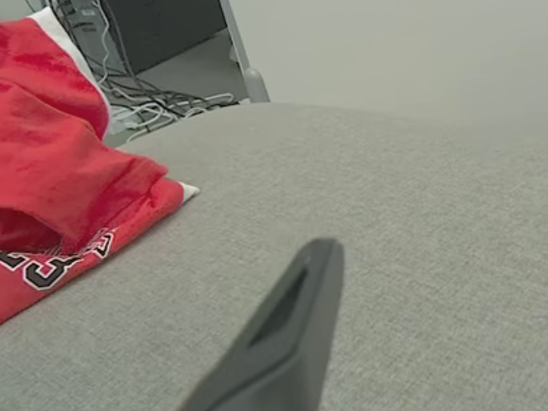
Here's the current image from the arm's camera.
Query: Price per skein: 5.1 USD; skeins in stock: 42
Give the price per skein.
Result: 5.1 USD
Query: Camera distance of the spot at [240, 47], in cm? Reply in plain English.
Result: It's about 114.0 centimeters away.
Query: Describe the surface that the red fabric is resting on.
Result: A grey, fabric-covered surface
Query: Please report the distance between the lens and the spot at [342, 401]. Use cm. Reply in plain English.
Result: Somewhere near 24.1 centimeters.
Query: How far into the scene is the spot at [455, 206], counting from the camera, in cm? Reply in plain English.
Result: Its depth is about 34.1 centimeters.
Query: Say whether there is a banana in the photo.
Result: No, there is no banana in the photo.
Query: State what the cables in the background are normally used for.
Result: They are normally used to carry power or data between devices.
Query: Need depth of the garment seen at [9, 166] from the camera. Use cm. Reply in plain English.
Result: 39.1 centimeters.
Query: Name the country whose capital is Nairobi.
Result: Nairobi is the capital of Kenya.
